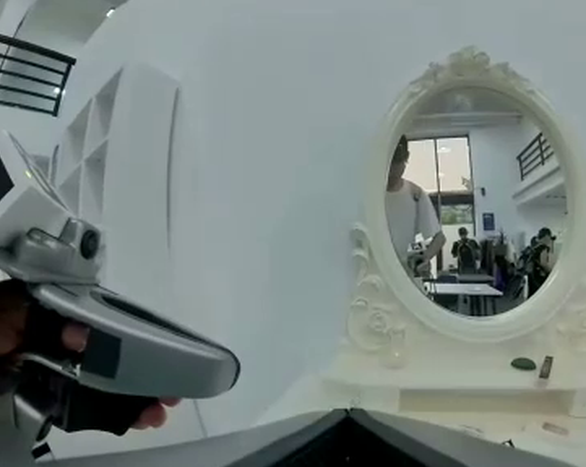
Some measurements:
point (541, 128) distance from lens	0.39m
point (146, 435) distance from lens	0.68m
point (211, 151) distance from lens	0.89m
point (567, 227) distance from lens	0.35m
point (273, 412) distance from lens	0.47m
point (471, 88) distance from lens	0.47m
